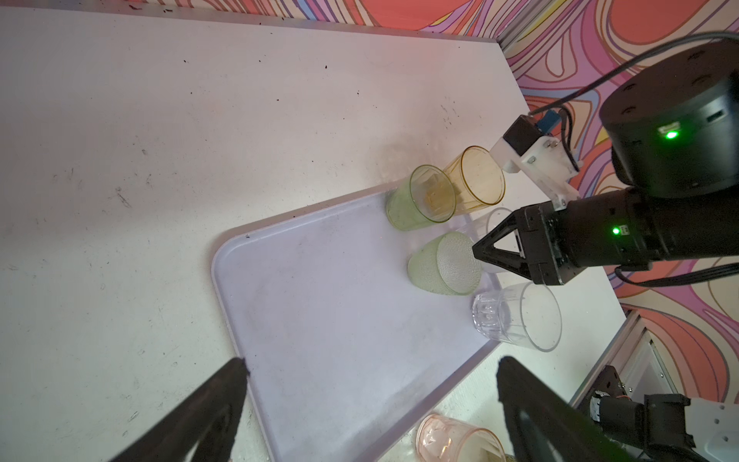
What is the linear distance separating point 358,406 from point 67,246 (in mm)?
319

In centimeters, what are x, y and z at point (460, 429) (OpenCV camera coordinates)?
(9.7, 20.6, 28.0)

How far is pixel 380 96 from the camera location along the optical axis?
43.9 cm

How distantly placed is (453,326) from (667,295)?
58.0 cm

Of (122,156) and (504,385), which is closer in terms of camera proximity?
(504,385)

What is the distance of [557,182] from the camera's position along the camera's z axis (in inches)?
9.66

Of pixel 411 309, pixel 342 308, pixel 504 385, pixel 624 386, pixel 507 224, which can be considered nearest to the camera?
pixel 504 385

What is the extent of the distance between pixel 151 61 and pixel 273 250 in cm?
24.7

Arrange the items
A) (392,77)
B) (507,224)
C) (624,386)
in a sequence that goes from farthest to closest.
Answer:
(624,386) > (392,77) > (507,224)

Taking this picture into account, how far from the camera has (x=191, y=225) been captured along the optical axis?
27.4cm

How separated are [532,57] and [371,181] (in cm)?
61.6

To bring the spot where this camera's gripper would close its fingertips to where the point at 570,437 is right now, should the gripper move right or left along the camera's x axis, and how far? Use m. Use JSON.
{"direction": "right", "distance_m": 0.048}

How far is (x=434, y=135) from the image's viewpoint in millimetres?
473

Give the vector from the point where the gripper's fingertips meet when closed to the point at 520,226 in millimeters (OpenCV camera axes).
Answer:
(143, -51, 153)

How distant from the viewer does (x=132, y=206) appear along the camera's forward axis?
0.840ft

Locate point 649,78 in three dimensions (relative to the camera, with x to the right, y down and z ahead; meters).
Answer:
(0.176, -0.087, 0.162)

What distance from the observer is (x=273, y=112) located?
34.6 cm

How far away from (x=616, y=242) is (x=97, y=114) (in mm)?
489

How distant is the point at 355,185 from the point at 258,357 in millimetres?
231

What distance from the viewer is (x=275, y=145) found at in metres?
0.34

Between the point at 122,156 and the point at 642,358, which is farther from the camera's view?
the point at 642,358

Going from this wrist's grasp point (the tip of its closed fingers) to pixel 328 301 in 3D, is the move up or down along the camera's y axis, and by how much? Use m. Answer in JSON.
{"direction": "down", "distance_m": 0.034}

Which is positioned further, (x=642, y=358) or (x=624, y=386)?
(x=642, y=358)

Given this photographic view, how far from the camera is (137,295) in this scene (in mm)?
241

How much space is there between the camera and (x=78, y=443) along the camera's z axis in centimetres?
20.4

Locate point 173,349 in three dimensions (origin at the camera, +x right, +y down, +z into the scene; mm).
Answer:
(-186, 108, 242)

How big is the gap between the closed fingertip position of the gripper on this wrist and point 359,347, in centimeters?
23.8
